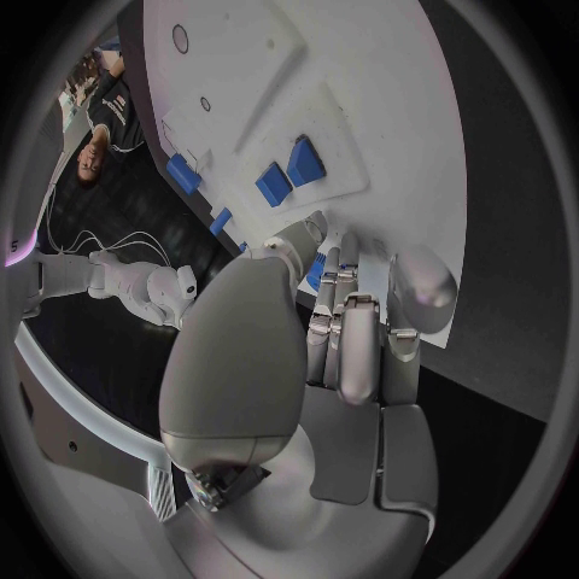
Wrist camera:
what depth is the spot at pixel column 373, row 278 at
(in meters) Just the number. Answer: 0.145
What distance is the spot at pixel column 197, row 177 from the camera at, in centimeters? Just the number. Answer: 22.2
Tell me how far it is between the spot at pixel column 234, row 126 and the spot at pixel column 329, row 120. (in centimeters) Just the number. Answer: 7.8
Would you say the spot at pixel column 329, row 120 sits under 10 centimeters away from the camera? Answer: Yes
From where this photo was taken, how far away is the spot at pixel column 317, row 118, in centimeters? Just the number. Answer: 6.4
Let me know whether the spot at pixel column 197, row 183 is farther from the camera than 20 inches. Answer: No
